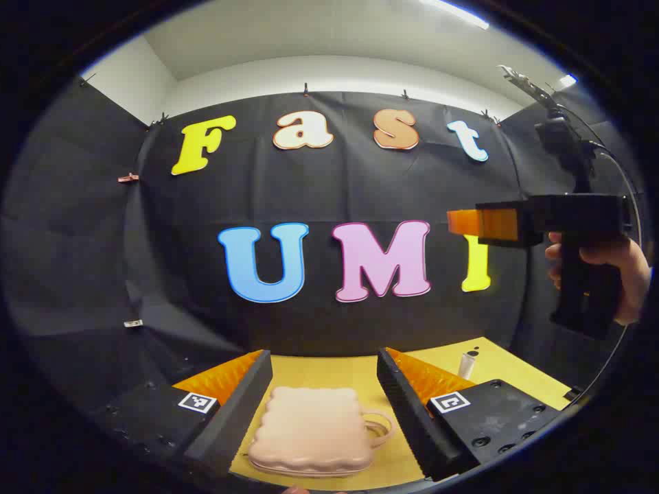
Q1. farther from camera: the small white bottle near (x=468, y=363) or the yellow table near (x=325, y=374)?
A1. The yellow table.

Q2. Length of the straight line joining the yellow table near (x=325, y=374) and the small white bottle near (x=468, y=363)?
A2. 47.8 centimeters.

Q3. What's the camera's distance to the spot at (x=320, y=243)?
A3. 75.1 centimeters.

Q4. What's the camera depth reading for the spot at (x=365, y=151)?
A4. 75.2 centimeters.

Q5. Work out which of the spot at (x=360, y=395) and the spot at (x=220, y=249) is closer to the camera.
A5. The spot at (x=360, y=395).

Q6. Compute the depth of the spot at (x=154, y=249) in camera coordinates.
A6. 75.5 centimeters.

